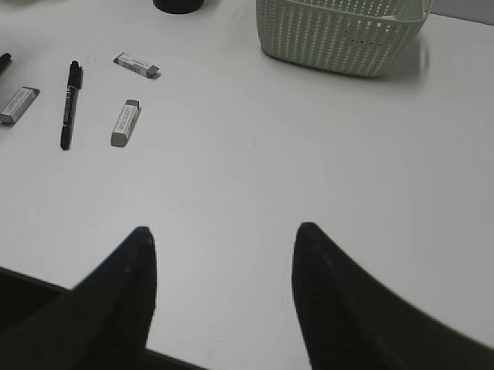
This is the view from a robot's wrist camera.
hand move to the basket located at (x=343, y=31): Right: 5.5 in, up: 1.1 in, forward: 15.2 in.
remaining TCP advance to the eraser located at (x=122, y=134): 12.1 in.
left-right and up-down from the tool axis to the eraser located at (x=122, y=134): Left: 4.1 in, down: 2.6 in.
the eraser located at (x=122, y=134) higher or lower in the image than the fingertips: Higher.
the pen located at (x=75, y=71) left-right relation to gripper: Left.
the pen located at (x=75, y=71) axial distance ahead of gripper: 15.6 in.
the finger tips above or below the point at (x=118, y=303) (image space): Above.
